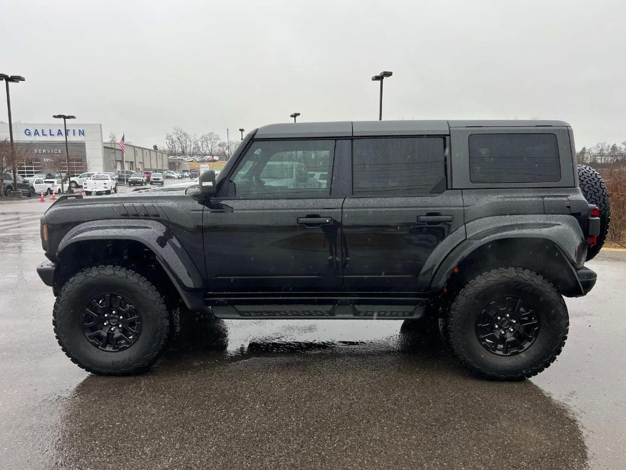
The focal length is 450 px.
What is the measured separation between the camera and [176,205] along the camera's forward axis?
3.51m

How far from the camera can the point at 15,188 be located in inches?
1099

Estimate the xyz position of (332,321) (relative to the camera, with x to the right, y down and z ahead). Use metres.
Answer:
(0.21, 0.95, 4.98)

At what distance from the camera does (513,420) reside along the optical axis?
2903 millimetres

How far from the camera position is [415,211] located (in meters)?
3.38

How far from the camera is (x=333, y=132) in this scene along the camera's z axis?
3.55 metres

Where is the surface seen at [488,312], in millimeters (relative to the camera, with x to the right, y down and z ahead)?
(1331, 586, 3409)

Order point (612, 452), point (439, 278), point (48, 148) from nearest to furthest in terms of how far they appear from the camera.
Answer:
1. point (612, 452)
2. point (439, 278)
3. point (48, 148)

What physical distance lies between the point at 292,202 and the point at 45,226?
1959mm

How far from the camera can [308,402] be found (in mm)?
3121

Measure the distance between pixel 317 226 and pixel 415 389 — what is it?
140 centimetres

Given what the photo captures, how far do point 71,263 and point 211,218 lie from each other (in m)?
1.23

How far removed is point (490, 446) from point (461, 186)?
180 cm

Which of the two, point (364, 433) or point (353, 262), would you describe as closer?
point (364, 433)

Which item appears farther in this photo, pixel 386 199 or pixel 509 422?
pixel 386 199

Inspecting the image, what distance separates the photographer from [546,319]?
3322mm

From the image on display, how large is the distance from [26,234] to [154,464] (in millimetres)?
11351

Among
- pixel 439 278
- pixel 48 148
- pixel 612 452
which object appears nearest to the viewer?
pixel 612 452

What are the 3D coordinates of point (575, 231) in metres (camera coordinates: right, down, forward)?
(1.92, -0.03, 3.30)

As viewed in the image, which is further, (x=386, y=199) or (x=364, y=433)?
(x=386, y=199)

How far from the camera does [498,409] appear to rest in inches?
119

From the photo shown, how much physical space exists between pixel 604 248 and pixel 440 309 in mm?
6522

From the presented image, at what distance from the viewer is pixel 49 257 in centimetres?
357
